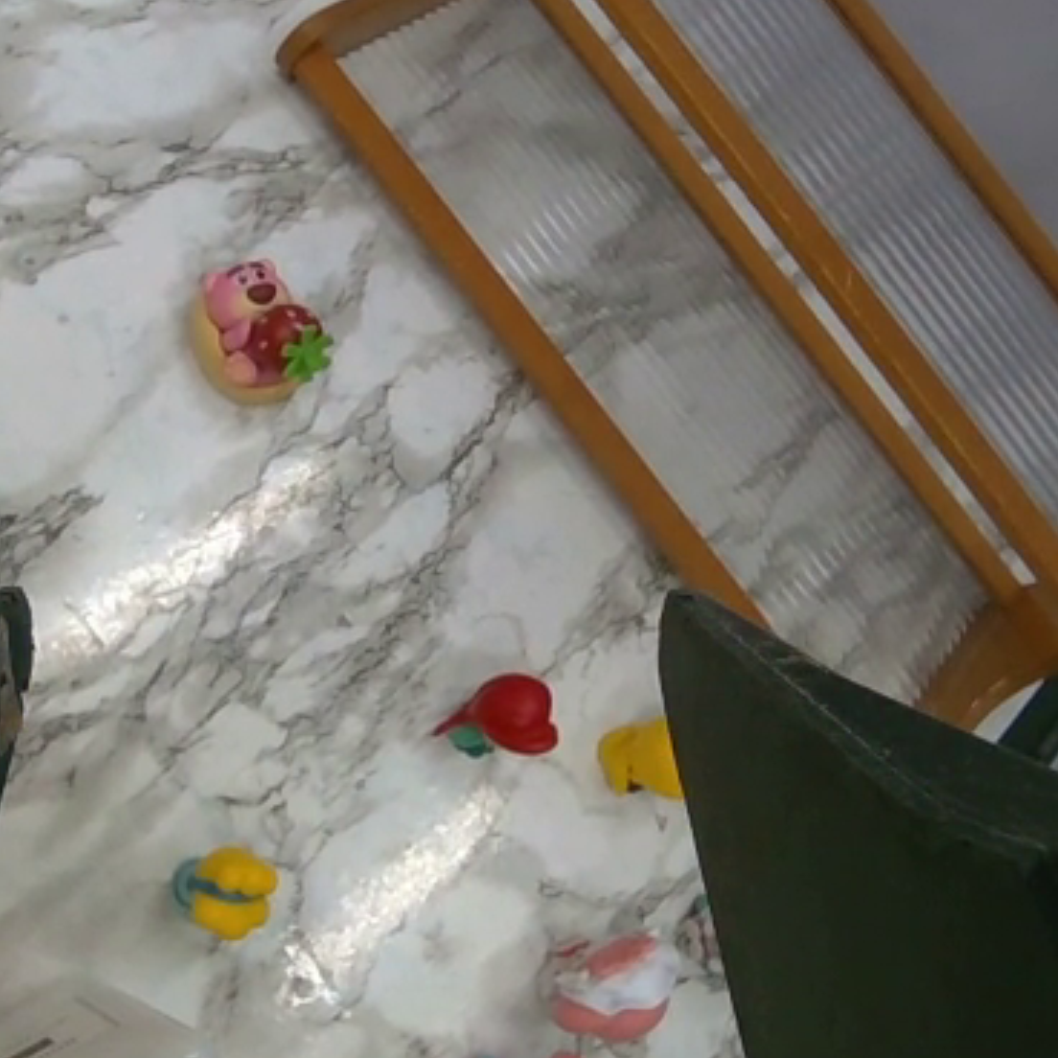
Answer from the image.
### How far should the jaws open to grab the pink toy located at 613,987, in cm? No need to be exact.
5

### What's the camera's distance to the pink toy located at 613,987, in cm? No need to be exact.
44

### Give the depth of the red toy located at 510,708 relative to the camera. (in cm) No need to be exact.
47

